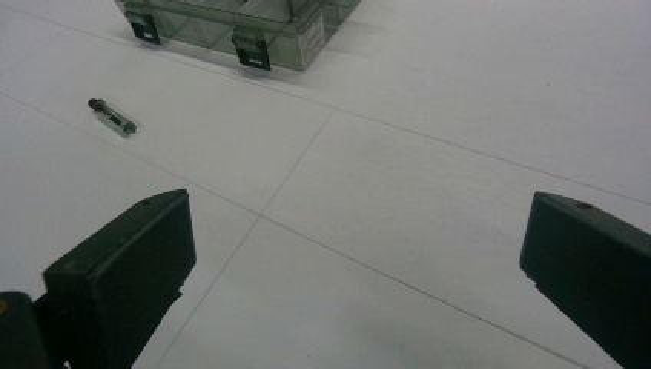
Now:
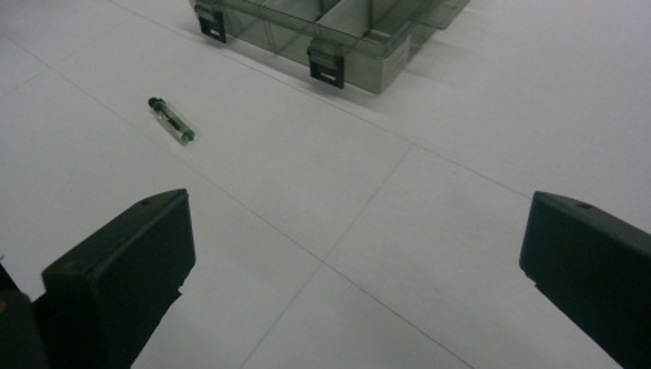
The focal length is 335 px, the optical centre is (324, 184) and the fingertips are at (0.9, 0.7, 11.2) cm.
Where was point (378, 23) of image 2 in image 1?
[298, 11]
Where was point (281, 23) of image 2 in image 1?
[206, 17]
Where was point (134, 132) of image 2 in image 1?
[77, 133]
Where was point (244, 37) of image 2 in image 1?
[178, 37]
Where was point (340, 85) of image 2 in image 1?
[267, 68]
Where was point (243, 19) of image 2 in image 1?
[172, 19]
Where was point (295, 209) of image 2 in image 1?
[234, 177]
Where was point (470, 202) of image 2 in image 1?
[385, 148]
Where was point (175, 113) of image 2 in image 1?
[116, 111]
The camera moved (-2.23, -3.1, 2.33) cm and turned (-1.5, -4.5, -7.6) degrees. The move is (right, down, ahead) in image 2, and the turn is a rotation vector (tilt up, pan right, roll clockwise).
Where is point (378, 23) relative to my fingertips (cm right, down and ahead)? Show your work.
Same point in image 1: (298, 11)
Lens distortion: small
Without the rotation = (298, 11) rotated by (1.5, 4.5, 7.6) degrees = (348, 0)
Shift in x = 348 - 378 = -30 px
Pixels from centre = 348 - 324 = 24 px
Depth = (focal length × move right - pixels from centre × move ahead) / shift = (335 × (-2.23) - 24 × 2.33) / (-30) = (-747.05 - 55.92) / (-30) = -802.97 / (-30) = 26.8 cm
Right of the camera = (x - centre x) × depth / focal length = (378 - 324) × 26.8 / 335 = 4.3 cm
Down from the camera = (y - centre y) × depth / focal length = (23 - 184) × 26.8 / 335 = -12.9 cm
From the fingertips = (right, down, depth) - fingertips = (4.3, -12.9, 26.8) - (0.9, 0.7, 11.2) = (3.4, -13.6, 15.6) cm
If I closed now, would that point be between the fingertips? no
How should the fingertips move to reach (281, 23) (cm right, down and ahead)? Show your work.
Same point in image 1: (206, 17)
Lens distortion: small
Without the rotation = (206, 17) rotated by (1.5, 4.5, 7.6) degrees = (257, -3)
Shift in y = -3 - 23 = -26 px
Pixels from centre = -3 - 184 = -187 px
Depth = (focal length × move down - pixels from centre × move ahead) / shift = (335 × (-3.1) - (-187) × 2.33) / (-26) = (-1038.5 - (-435.71)) / (-26) = -602.79 / (-26) = 23.2 cm
Right of the camera = (x - centre x) × depth / focal length = (281 - 324) × 23.2 / 335 = -3.0 cm
Down from the camera = (y - centre y) × depth / focal length = (23 - 184) × 23.2 / 335 = -11.1 cm
From the fingertips = (right, down, depth) - fingertips = (-3.0, -11.1, 23.2) - (0.9, 0.7, 11.2) = (-3.9, -11.8, 12.0) cm
If I closed now, would that point be between the fingertips? no
